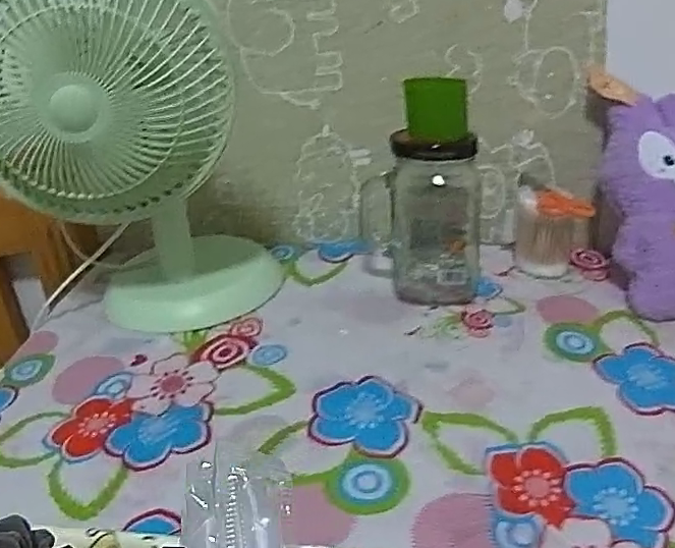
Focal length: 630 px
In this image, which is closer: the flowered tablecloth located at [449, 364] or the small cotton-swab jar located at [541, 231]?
The flowered tablecloth.

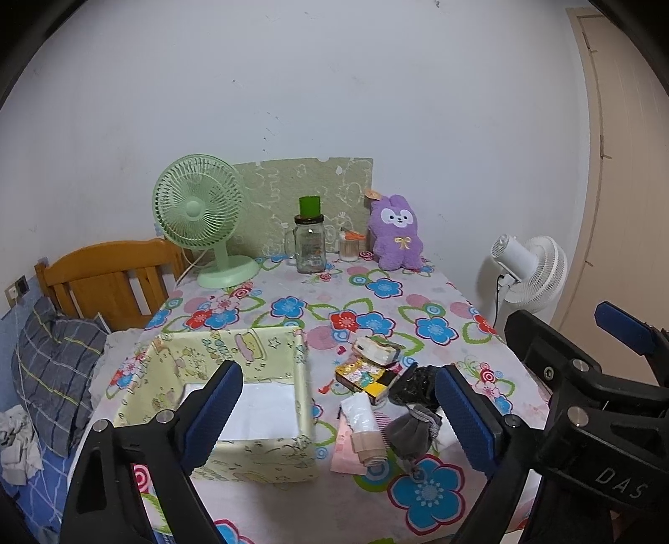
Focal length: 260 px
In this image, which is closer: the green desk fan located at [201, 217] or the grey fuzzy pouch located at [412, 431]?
The grey fuzzy pouch.

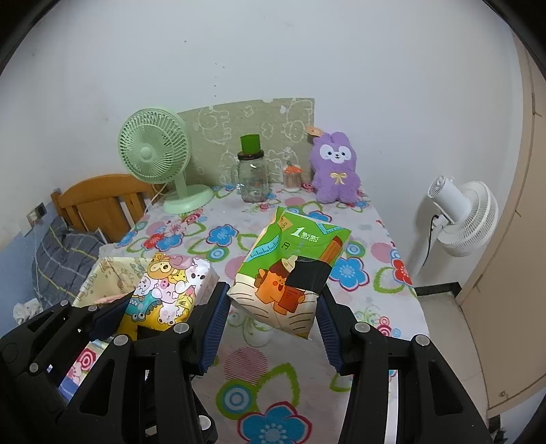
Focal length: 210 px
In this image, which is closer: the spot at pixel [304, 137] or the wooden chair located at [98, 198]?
The spot at pixel [304, 137].

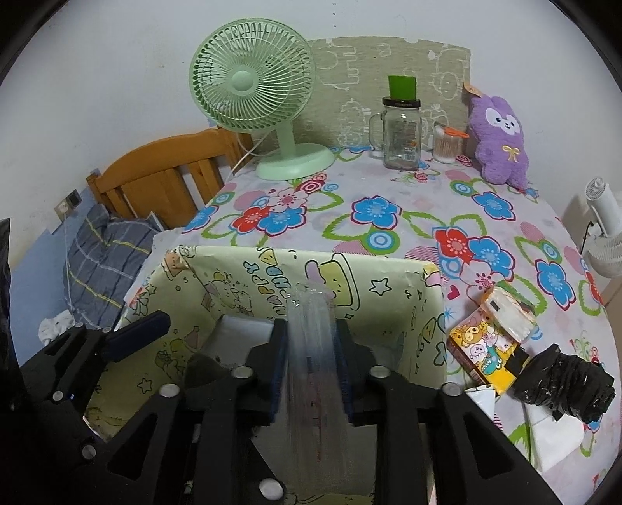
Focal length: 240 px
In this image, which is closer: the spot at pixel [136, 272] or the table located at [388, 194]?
The table located at [388, 194].

